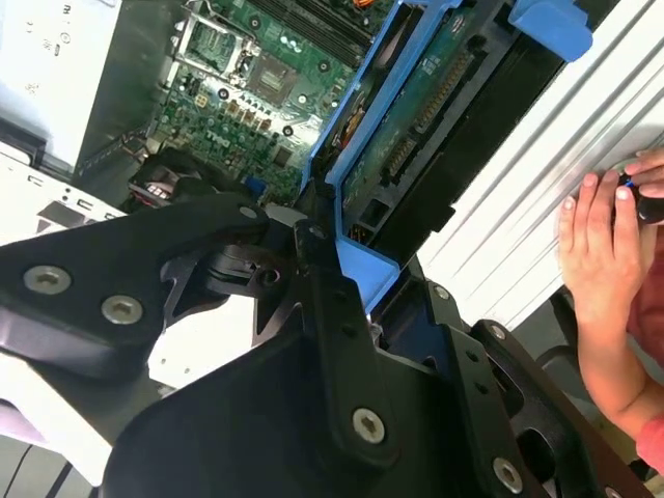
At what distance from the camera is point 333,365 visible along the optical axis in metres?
0.07

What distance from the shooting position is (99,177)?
1.142 ft

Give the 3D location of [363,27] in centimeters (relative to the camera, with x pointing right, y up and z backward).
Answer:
(3.1, 20.2, -37.7)

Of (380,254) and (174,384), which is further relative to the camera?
(174,384)

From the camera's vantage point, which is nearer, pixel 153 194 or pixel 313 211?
pixel 313 211

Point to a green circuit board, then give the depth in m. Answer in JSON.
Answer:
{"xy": [436, 93], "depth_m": 0.107}

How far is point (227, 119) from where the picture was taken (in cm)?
43.1

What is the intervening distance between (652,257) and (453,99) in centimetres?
51.5

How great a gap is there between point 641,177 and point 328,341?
1.622ft

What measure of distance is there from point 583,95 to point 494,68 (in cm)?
41.7

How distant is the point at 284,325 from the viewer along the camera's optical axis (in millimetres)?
93

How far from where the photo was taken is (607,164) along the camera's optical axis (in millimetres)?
465

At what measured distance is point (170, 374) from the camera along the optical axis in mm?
662

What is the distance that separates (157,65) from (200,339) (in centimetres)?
39.5

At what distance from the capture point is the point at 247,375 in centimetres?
7.0

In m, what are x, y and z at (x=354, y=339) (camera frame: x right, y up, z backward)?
(0.005, -0.018, -0.078)

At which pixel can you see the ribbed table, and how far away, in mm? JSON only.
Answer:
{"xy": [519, 187], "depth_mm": 483}

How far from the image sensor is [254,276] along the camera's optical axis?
0.11 metres

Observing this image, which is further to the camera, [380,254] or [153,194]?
[153,194]
